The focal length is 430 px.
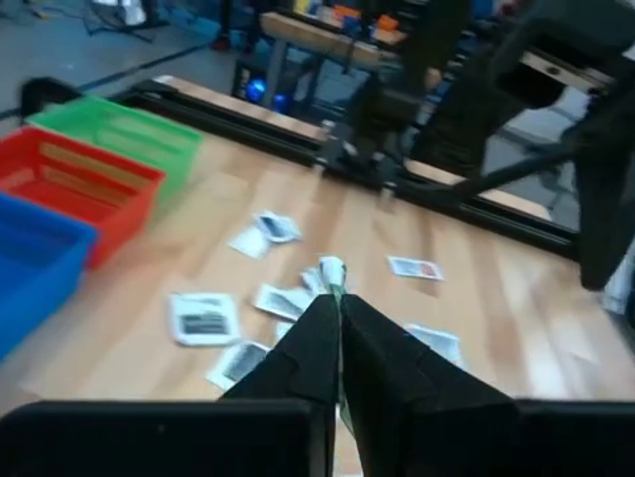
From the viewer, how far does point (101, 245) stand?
0.347 meters

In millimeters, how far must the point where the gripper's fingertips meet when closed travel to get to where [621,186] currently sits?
141

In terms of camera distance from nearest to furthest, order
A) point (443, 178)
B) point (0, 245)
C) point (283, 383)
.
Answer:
1. point (283, 383)
2. point (0, 245)
3. point (443, 178)

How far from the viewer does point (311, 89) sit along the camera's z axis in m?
2.899

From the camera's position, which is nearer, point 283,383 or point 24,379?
point 283,383

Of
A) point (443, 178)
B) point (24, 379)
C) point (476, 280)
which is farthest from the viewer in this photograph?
point (443, 178)

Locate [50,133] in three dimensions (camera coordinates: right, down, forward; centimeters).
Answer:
(-26.4, -10.4, 41.2)

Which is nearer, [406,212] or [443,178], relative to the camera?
[406,212]

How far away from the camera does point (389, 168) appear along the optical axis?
660mm

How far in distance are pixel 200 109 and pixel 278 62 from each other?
4.014 ft

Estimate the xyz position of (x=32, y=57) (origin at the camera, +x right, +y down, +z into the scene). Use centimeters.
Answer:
(-193.8, -122.9, 281.7)

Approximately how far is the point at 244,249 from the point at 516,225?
43.1 cm

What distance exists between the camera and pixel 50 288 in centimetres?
28.5

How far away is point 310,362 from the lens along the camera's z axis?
69mm

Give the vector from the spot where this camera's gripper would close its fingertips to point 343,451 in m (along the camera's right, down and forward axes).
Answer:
(0.012, 0.126, 0.184)

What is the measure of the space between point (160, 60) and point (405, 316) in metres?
3.631

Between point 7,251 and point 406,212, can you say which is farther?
point 406,212

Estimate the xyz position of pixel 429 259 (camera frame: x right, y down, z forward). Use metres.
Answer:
(0.138, 0.025, 0.537)

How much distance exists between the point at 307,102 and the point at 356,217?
249.2cm

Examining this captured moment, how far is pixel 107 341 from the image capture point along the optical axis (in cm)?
30.9

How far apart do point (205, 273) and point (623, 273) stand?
53.2 cm

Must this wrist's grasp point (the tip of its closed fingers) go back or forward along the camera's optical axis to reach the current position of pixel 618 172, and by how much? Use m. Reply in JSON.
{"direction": "forward", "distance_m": 0.070}

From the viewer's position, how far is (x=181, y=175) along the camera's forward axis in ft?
1.624

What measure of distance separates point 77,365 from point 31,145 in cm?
25.1

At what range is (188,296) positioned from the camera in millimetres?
368

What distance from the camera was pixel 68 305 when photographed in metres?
0.323

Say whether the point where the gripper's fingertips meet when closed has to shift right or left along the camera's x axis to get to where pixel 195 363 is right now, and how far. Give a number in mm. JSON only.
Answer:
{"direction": "left", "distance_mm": 97}
